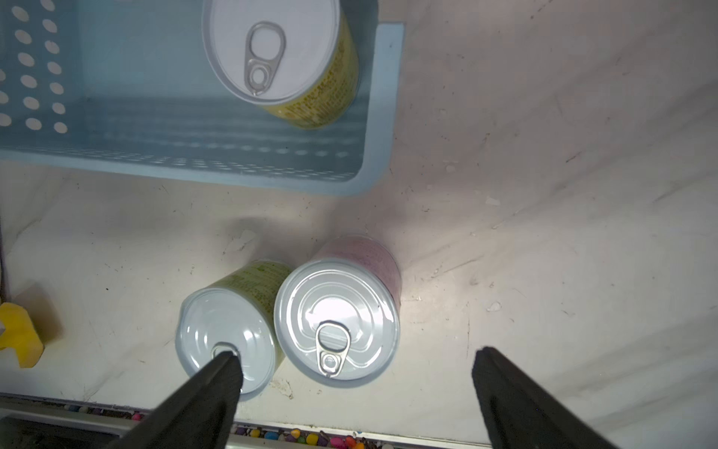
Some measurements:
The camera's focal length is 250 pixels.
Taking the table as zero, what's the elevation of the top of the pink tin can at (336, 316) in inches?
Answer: about 2.4 inches
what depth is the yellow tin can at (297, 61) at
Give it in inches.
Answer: about 5.1 inches
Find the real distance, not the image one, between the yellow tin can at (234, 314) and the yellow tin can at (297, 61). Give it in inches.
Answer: about 5.6 inches
